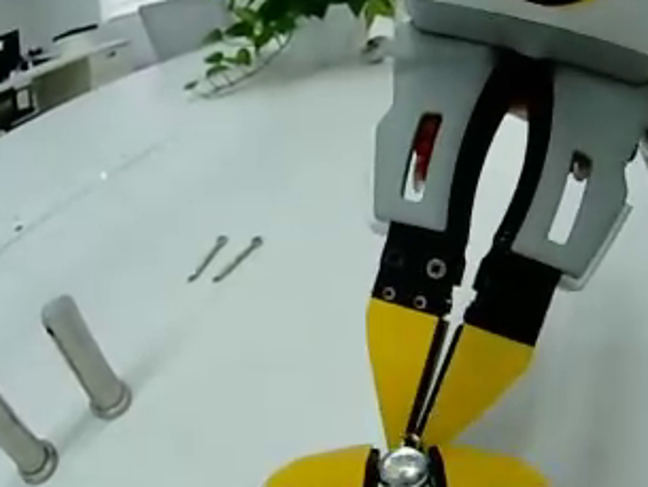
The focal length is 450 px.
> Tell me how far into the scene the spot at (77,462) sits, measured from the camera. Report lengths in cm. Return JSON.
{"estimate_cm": 18.0}
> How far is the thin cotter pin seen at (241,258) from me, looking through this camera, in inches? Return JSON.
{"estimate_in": 12.3}
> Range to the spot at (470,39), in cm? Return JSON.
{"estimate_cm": 11.6}
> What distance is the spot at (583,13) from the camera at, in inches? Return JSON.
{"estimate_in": 3.2}
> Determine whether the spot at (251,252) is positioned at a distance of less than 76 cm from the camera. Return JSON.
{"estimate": true}
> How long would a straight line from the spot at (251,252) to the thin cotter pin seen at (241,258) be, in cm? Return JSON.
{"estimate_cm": 1.0}
